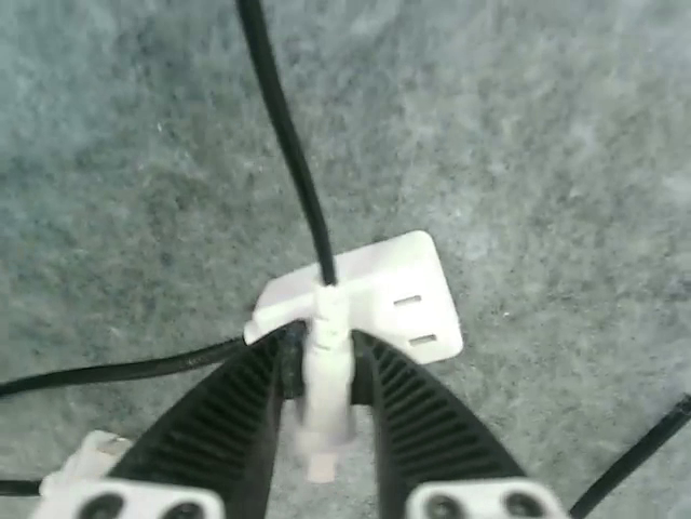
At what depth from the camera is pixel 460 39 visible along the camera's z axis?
0.318 ft

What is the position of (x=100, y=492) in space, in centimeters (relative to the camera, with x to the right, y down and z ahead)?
(-3.8, 3.4, 7.2)

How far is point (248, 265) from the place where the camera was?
0.126m

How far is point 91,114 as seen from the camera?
0.110 m

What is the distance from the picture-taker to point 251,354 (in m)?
0.110

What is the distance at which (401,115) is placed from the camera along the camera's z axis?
0.344 ft

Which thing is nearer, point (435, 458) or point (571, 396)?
point (435, 458)

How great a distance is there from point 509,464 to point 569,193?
61 mm

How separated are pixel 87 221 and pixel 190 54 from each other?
0.051 metres

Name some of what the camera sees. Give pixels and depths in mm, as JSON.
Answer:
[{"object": "carpet", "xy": [561, 130], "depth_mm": 104}, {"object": "white socket", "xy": [378, 297], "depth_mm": 119}, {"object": "white plug", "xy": [326, 378], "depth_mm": 114}]

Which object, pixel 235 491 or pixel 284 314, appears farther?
pixel 284 314

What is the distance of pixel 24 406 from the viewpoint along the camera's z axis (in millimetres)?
158

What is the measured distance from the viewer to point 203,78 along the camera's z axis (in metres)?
0.104

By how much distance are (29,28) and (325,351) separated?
0.094m

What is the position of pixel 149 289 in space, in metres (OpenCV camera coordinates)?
(-0.056, 0.008, 0.132)

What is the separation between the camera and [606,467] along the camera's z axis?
0.152 meters

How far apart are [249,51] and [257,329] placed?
68mm

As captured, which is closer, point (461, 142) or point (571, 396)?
point (461, 142)
